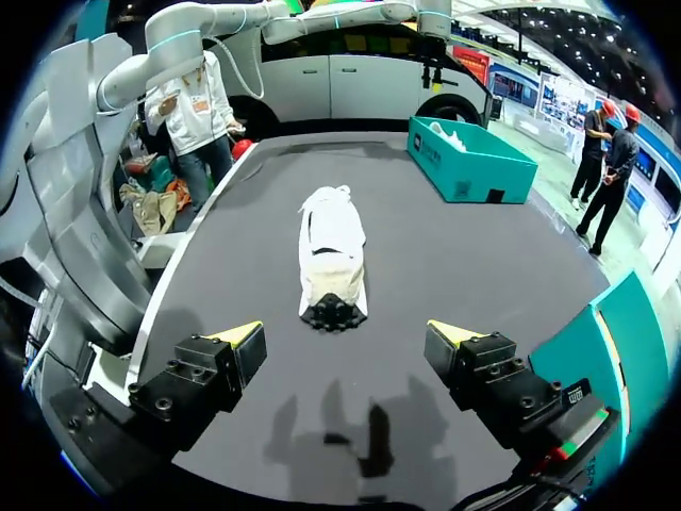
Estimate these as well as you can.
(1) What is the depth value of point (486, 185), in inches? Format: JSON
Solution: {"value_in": 18.8}
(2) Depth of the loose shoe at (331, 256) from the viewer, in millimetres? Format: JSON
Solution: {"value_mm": 239}
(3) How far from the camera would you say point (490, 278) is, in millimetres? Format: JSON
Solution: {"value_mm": 338}
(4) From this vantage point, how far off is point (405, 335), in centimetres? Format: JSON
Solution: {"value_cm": 27.9}
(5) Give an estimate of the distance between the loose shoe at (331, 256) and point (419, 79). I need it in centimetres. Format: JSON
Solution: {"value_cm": 276.6}
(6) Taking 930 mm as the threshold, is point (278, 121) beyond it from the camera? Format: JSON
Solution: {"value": true}
